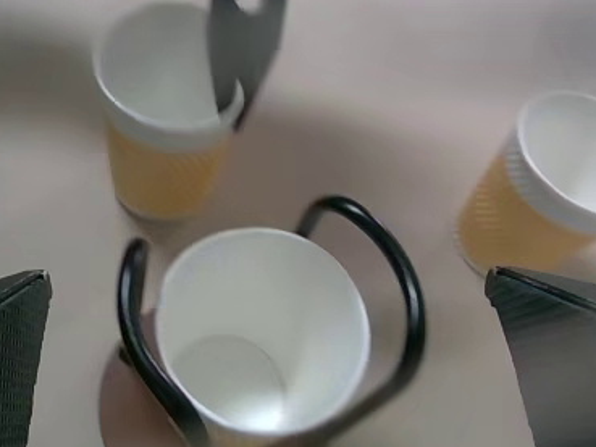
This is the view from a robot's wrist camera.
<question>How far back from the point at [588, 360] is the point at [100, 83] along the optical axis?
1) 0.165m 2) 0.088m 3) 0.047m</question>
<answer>1)</answer>
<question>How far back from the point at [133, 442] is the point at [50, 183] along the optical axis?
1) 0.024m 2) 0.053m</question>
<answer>2)</answer>
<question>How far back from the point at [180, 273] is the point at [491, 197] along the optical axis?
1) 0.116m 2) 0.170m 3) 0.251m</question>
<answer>1)</answer>
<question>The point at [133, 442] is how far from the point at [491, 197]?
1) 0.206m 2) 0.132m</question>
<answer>1)</answer>
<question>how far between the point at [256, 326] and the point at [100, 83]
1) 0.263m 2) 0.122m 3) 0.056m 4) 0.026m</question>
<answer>2)</answer>
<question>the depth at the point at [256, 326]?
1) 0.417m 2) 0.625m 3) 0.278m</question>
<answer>3)</answer>
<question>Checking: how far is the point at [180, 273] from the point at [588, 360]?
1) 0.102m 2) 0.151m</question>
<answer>2)</answer>
